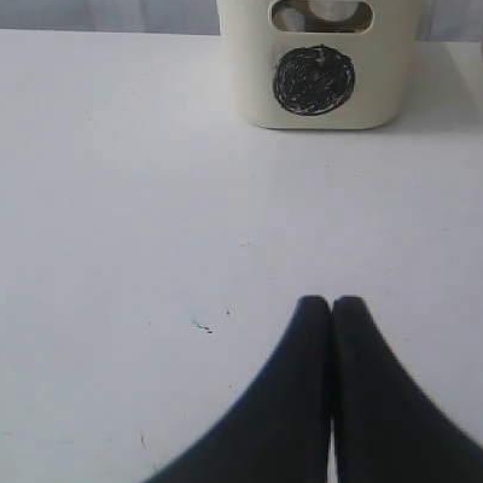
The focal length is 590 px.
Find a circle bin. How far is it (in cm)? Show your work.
Position in the image: (296, 77)
Edge pixels: (220, 23), (418, 23)
Span in the image = 418 - 220 = 198 px
Real span ≈ 15.7 cm
Depth = focal length × real span / span in the image = 590 × 15.7 / 198 = 46.8 cm
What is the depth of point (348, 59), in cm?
47.0
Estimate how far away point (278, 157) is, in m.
0.482
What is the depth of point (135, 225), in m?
0.403
